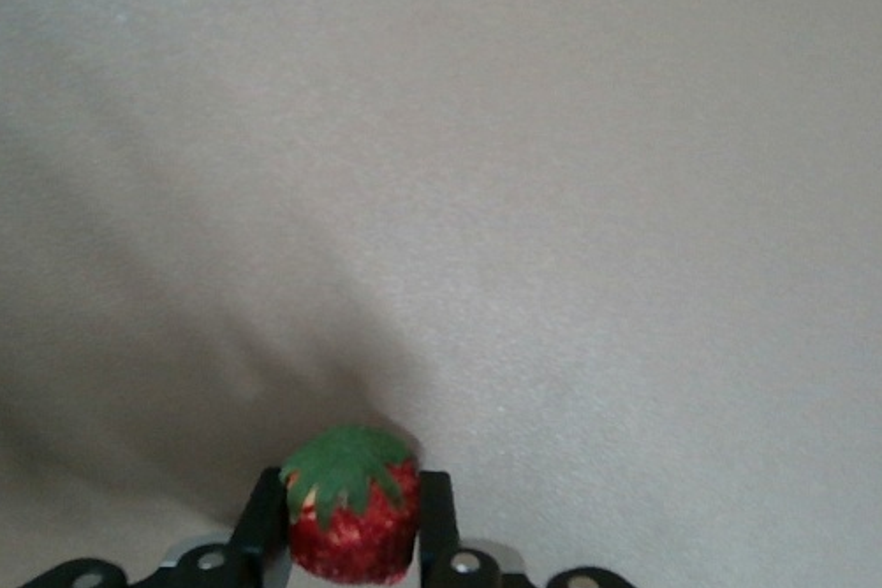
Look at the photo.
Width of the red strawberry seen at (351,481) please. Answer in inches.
1.0 in

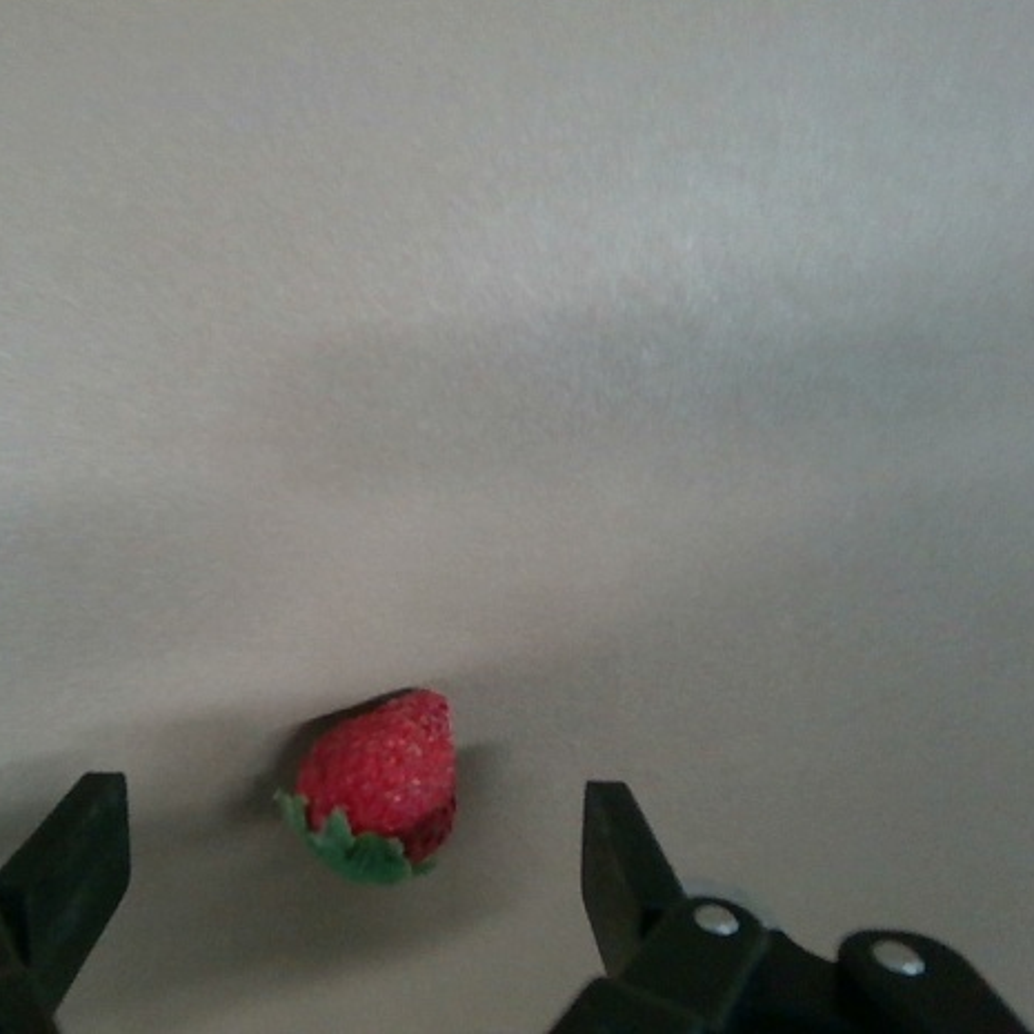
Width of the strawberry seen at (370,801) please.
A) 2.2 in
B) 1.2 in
B

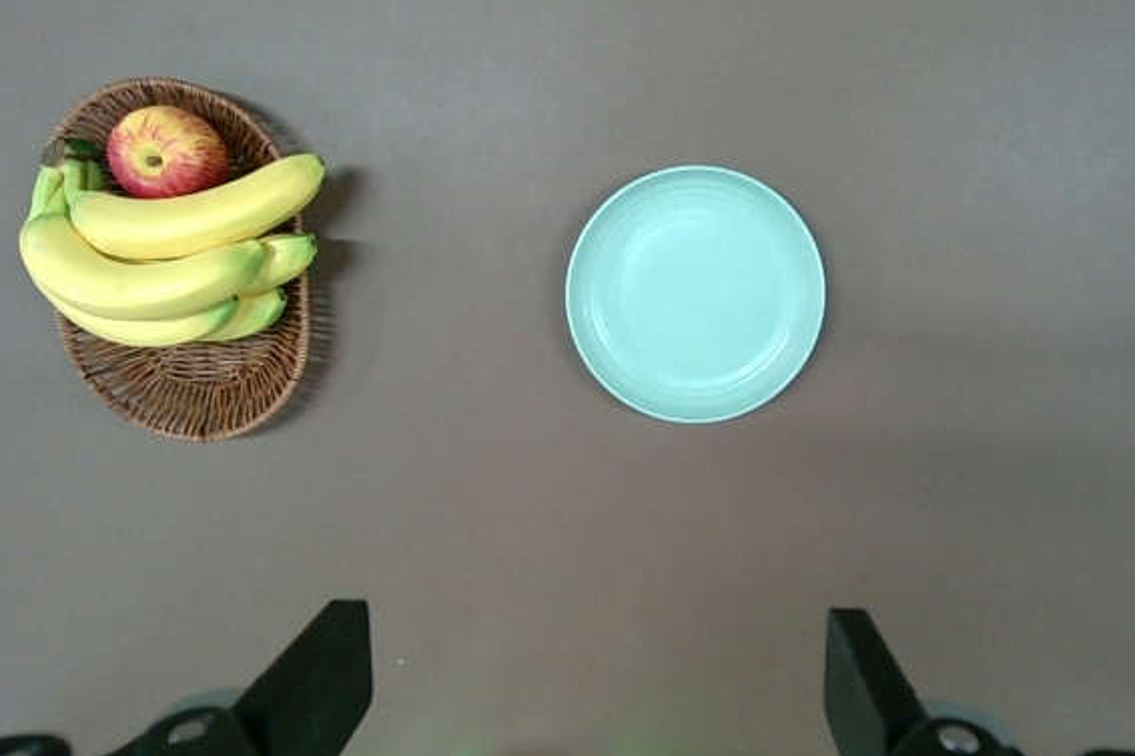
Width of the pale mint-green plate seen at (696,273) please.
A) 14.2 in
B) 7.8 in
B

